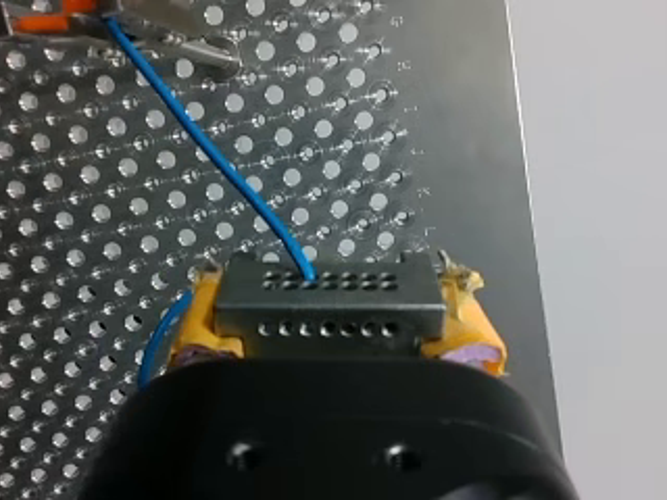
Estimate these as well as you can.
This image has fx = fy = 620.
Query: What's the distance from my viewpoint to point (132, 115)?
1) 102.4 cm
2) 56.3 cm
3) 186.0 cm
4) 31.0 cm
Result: 4
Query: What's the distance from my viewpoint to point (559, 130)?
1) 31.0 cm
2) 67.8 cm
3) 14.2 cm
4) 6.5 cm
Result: 1
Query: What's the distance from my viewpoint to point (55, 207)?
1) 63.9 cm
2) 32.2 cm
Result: 2
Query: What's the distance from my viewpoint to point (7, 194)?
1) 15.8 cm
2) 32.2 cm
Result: 2
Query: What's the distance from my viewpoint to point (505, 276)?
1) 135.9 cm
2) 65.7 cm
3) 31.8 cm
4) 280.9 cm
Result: 3
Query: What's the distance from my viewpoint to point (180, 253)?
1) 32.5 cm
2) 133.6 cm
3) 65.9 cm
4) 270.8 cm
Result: 1
